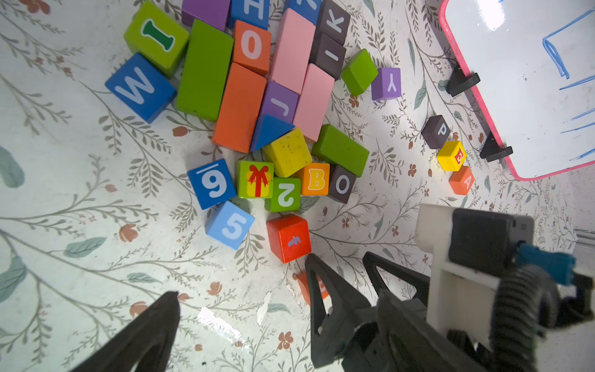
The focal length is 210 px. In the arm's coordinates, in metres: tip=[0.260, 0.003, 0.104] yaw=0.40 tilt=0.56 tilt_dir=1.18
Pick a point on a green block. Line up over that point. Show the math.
Green block: at (335, 148)
Where the gripper would land: (240, 240)
Error right in the picture ≈ 0.097 m
Error up in the picture ≈ 0.074 m
Picture right, in the arm's axes = (cos(yaw), sin(yaw)) = (cos(0.40), sin(0.40)) = (0.921, 0.389)
Picture up, in the arm's axes = (-sin(yaw), cos(yaw)) = (-0.389, 0.921)
Move = error right · picture right + error up · picture up = 0.097 · (0.921, 0.389) + 0.074 · (-0.389, 0.921) = (0.061, 0.106) m
New position = tip + move = (0.260, 0.003) + (0.061, 0.106) = (0.321, 0.109) m
Distance to move = √(0.061² + 0.106²) = 0.122 m
Lined up before the move (within 0.02 m)? 0.122 ≥ 0.02, so no
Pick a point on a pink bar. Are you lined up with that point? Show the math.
Pink bar: at (296, 28)
Where the gripper would land: (240, 240)
Error right in the picture ≈ 0.050 m
Error up in the picture ≈ 0.168 m
Picture right, in the arm's axes = (cos(yaw), sin(yaw)) = (cos(0.40), sin(0.40)) = (0.921, 0.389)
Picture up, in the arm's axes = (-sin(yaw), cos(yaw)) = (-0.389, 0.921)
Move = error right · picture right + error up · picture up = 0.050 · (0.921, 0.389) + 0.168 · (-0.389, 0.921) = (-0.019, 0.174) m
New position = tip + move = (0.260, 0.003) + (-0.019, 0.174) = (0.241, 0.177) m
Distance to move = √((-0.019)² + 0.174²) = 0.175 m
Lined up (within 0.02 m)? 0.175 ≥ 0.02, so no
